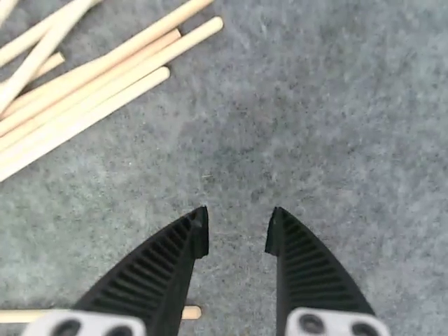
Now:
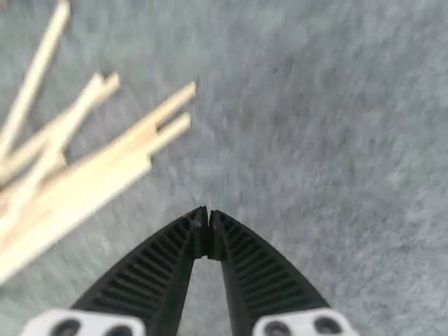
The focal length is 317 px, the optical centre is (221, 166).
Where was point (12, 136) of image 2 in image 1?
[3, 25]
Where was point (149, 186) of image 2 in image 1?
[163, 100]
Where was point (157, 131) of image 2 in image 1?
[181, 35]
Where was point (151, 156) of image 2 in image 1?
[170, 65]
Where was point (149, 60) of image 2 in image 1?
out of view
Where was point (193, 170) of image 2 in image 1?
[220, 87]
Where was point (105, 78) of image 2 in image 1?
out of view
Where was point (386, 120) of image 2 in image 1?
out of view
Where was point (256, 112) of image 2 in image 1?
[303, 21]
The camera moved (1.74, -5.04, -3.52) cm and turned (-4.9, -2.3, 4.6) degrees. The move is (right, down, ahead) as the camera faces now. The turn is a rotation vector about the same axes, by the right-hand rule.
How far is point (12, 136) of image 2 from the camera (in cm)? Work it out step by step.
Same point in image 1: (3, 25)
Lens distortion: small
Corrected for the turn = (3, 25) rotated by (4.9, 2.3, -4.6) degrees = (1, 14)
Disparity in y = 14 - 136 = -122 px
Pixels from centre = 14 - 166 = -152 px
Depth = (focal length * move down - pixels from centre * move ahead) / disparity = (317 * (-5.04) - (-152) * (-3.52)) / (-122) = (-1597.68 - 535.04) / (-122) = -2132.72 / (-122) = 17.5 cm
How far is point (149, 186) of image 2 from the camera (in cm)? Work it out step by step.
Same point in image 1: (163, 100)
Lens distortion: small
Corrected for the turn = (163, 100) rotated by (4.9, 2.3, -4.6) degrees = (169, 76)
Disparity in y = 76 - 186 = -110 px
Pixels from centre = 76 - 166 = -90 px
Depth = (focal length * move down - pixels from centre * move ahead) / disparity = (317 * (-5.04) - (-90) * (-3.52)) / (-110) = (-1597.68 - 316.8) / (-110) = -1914.48 / (-110) = 17.4 cm
